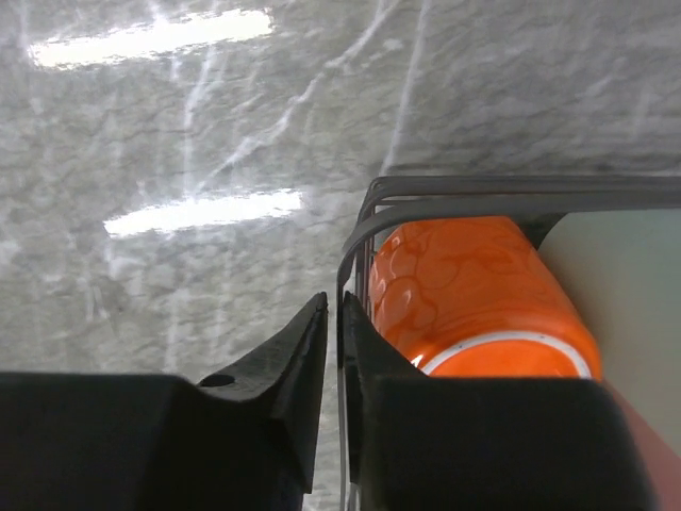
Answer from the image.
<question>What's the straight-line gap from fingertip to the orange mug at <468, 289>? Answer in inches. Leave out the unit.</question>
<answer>2.0</answer>
